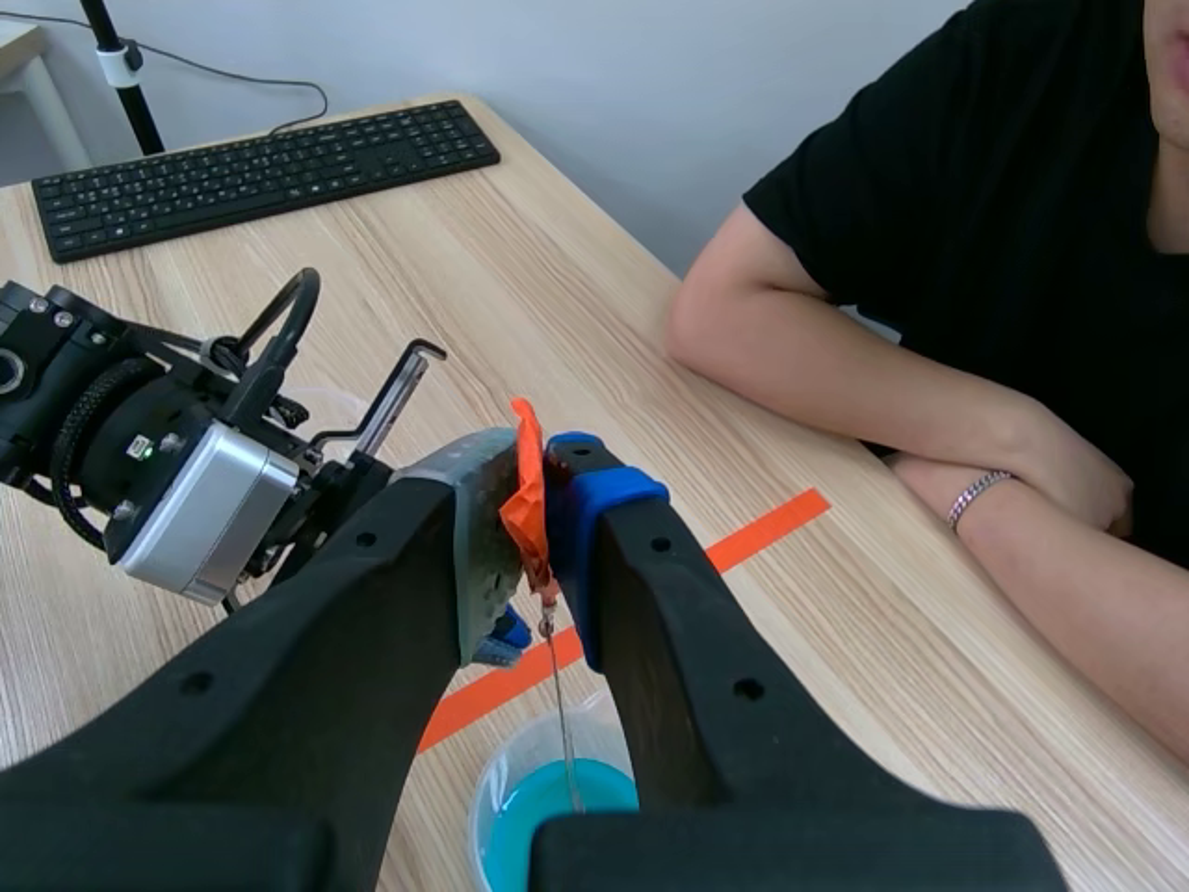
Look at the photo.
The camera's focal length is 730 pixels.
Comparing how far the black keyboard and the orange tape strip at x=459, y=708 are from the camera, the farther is the black keyboard.
